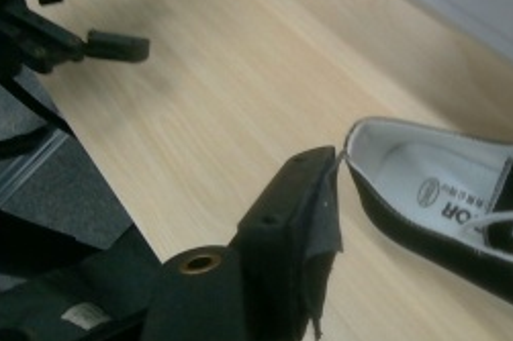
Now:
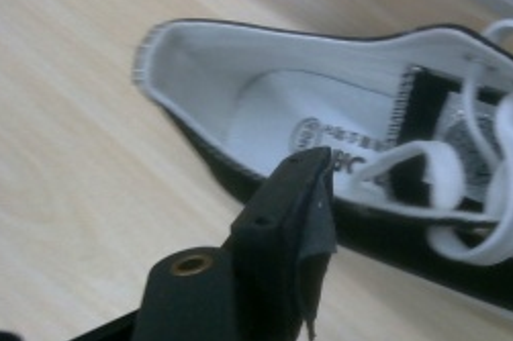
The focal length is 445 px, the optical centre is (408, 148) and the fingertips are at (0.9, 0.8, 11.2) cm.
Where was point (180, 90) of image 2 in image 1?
[360, 158]
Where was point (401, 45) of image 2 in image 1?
[507, 149]
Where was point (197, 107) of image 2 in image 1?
[366, 168]
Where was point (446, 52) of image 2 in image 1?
out of view
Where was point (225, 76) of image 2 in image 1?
[381, 146]
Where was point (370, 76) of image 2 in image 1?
[481, 156]
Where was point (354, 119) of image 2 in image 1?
[465, 183]
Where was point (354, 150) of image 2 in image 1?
[462, 204]
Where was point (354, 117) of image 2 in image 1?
[466, 181]
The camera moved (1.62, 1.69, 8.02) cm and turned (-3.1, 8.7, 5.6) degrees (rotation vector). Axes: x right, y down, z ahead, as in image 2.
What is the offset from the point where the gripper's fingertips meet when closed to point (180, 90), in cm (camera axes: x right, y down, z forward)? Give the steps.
In image 1: (360, 158)
Lens distortion: small
Corrected for the turn = (360, 158) rotated by (3.1, -8.7, -5.6) degrees = (290, 142)
Parallax in x = 290 - 180 = 110 px
Pixels from centre = 290 - 408 = -118 px
Depth = (focal length * move right - pixels from centre * move ahead) / parallax = (445 * 1.62 - (-118) * 8.02) / 110 = (720.9 - (-946.36)) / 110 = 1667.26 / 110 = 15.2 cm
Right of the camera = (x - centre x) * depth / focal length = (180 - 408) * 15.2 / 445 = -7.8 cm
Down from the camera = (y - centre y) * depth / focal length = (90 - 148) * 15.2 / 445 = -2.0 cm
From the fingertips = (right, down, depth) - fingertips = (-7.8, -2.0, 15.2) - (0.9, 0.8, 11.2) = (-8.7, -2.8, 4.0) cm
Is that point where the fingertips would close? no
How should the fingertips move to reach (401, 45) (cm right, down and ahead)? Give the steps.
In image 1: (507, 149)
Lens distortion: small
Corrected for the turn = (507, 149) rotated by (3.1, -8.7, -5.6) degrees = (437, 119)
Parallax in y = 119 - 45 = 74 px
Pixels from centre = 119 - 148 = -29 px
Depth = (focal length * move down - pixels from centre * move ahead) / parallax = (445 * 1.69 - (-29) * 8.02) / 74 = (752.05 - (-232.58)) / 74 = 984.63 / 74 = 13.3 cm
Right of the camera = (x - centre x) * depth / focal length = (401 - 408) * 13.3 / 445 = -0.2 cm
Down from the camera = (y - centre y) * depth / focal length = (45 - 148) * 13.3 / 445 = -3.1 cm
From the fingertips = (right, down, depth) - fingertips = (-0.2, -3.1, 13.3) - (0.9, 0.8, 11.2) = (-1.1, -3.9, 2.1) cm
Is that point where the fingertips would close? no
